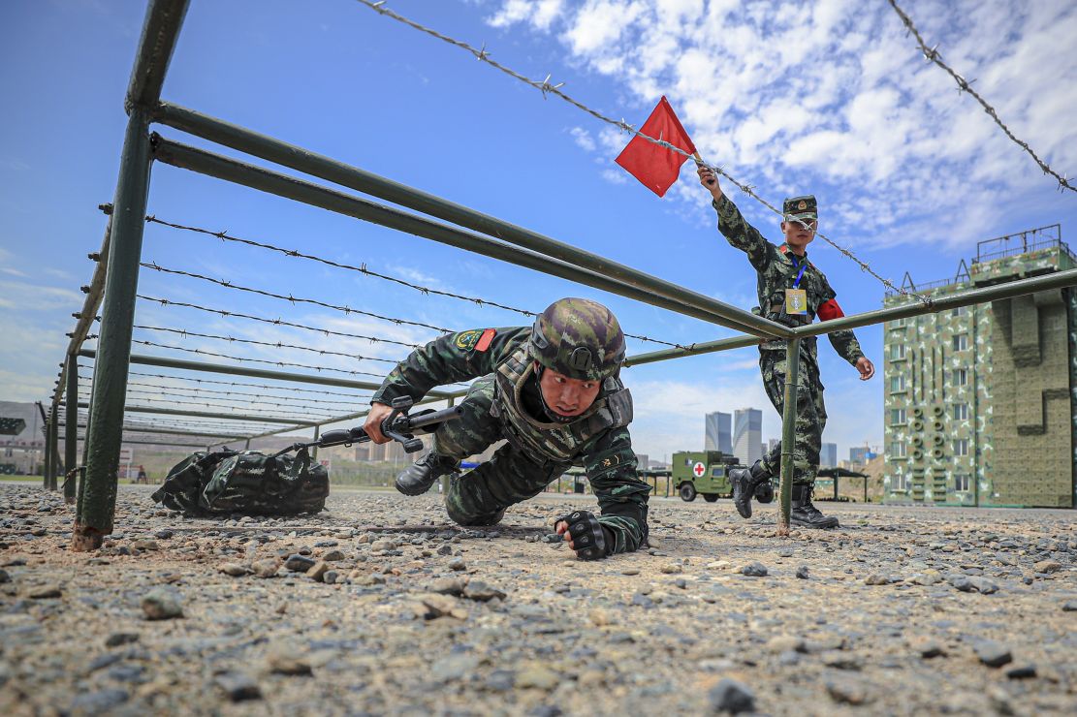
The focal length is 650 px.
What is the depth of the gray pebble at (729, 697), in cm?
102.5
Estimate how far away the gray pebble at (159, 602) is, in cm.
138.9
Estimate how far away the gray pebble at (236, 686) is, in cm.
100.5
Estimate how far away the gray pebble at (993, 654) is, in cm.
124.1
